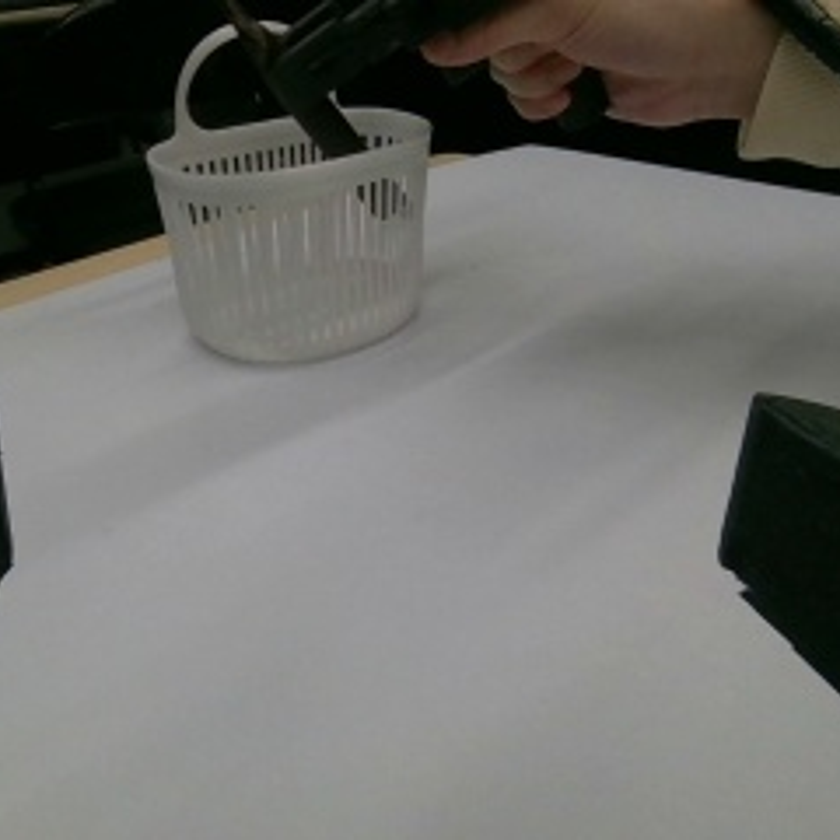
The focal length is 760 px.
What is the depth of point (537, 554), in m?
0.253
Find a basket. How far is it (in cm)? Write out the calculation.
Position in the image: (292, 225)
Edges: (156, 189), (422, 205)
Apparent size = sqrt((422 - 156)^2 + (205 - 189)^2) = 266 px
Actual size ≈ 12.4 cm
Distance from the camera = focal length * actual size / apparent size = 760 * 12.4 / 266 = 35.4 cm
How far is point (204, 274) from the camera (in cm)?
35.6
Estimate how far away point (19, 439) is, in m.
0.332
